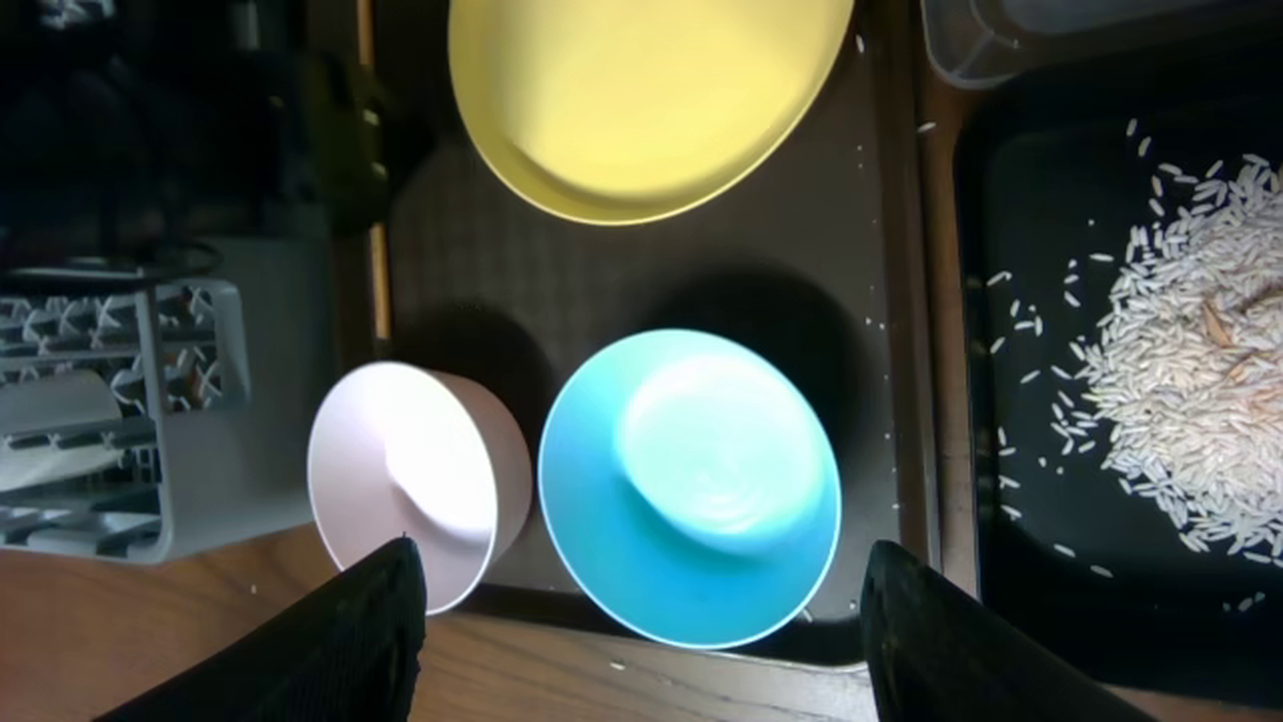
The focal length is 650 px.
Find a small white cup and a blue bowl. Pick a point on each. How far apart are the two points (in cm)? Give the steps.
Small white cup: pixel (421, 474), depth ≈ 35.0 cm
Blue bowl: pixel (688, 468), depth ≈ 28.1 cm
Difference across the image ≈ 13.9 cm
Depth difference = 35.0 − 28.1 = 6.9 cm
Total distance = √(difference across the image² + depth difference²) = √(13.9² + 6.9²) = 15.5 cm
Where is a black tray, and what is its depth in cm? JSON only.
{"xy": [782, 269], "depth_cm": 26.6}
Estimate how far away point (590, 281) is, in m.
0.30
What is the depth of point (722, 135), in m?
0.27
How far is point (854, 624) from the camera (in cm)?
26.3
